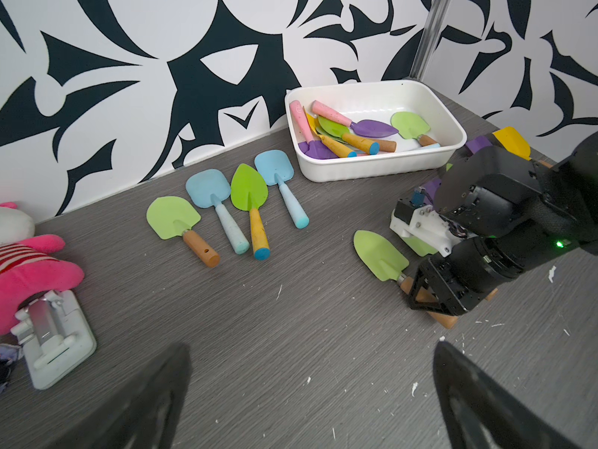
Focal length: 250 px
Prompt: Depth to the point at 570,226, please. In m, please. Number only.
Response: 0.194

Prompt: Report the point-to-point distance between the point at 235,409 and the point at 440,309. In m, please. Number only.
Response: 0.280

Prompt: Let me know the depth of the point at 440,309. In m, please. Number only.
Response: 0.322

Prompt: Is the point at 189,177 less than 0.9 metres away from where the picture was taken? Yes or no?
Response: yes

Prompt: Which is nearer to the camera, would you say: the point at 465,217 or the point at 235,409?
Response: point at 465,217

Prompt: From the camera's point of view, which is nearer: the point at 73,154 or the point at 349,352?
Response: point at 349,352

